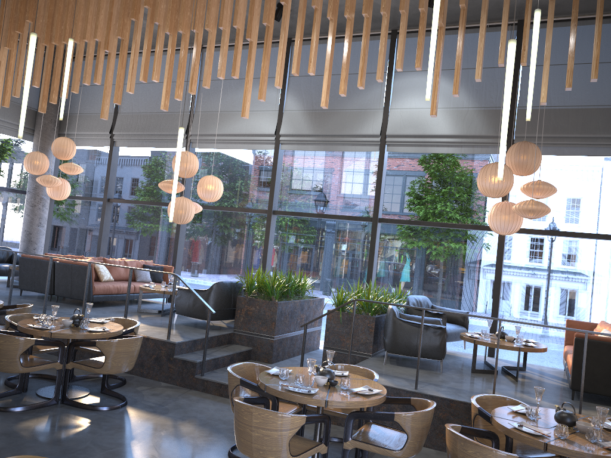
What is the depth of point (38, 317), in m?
6.096
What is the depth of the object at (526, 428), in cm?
372.8
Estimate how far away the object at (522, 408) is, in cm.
425.4
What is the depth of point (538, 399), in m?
4.102
